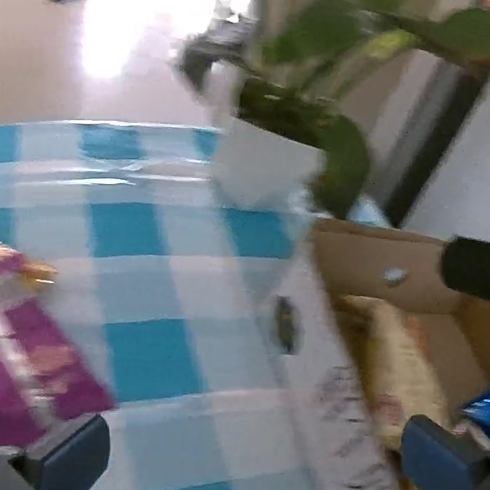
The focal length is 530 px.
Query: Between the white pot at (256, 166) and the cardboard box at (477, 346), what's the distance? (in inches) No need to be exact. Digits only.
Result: 9
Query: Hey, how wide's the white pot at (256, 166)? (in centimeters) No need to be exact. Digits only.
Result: 7
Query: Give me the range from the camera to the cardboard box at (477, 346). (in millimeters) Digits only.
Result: 423
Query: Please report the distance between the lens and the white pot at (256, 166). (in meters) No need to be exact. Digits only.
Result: 0.41
